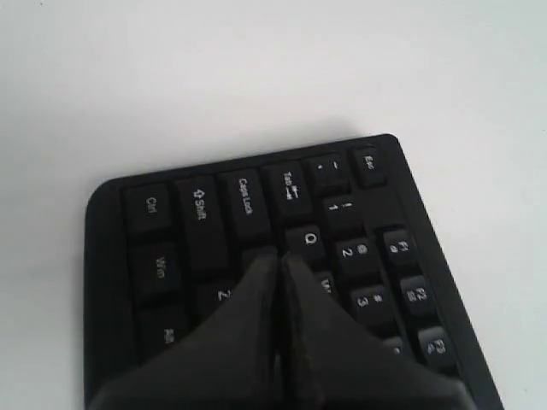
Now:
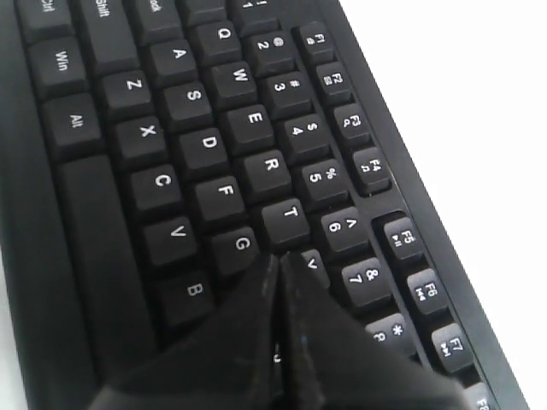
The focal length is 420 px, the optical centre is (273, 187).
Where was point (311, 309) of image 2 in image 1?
on the gripper
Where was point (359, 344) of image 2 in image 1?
on the gripper
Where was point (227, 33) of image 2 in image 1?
[313, 237]
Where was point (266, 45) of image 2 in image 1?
[350, 251]
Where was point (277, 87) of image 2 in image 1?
[359, 299]
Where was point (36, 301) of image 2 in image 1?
out of view
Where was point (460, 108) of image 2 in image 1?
[539, 303]
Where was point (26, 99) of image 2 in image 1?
[125, 303]
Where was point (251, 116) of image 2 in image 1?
hidden
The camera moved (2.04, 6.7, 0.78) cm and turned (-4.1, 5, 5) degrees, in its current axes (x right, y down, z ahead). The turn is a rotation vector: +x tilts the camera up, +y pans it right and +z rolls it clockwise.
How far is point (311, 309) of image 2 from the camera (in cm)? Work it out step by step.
In image 1: it moves with the camera, so can't triangulate
Depth: about 8.3 cm
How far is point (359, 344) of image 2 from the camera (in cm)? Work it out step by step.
In image 1: it moves with the camera, so can't triangulate
Depth: about 7.0 cm
